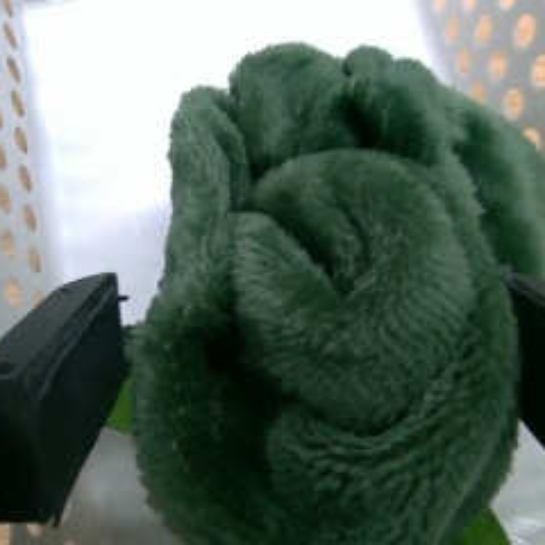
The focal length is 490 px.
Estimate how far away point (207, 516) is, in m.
0.06
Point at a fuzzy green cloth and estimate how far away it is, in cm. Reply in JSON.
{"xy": [323, 350], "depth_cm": 6.5}
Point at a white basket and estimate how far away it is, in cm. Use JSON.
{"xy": [19, 94], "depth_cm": 16.8}
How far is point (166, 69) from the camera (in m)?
0.19
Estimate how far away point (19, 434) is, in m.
0.06
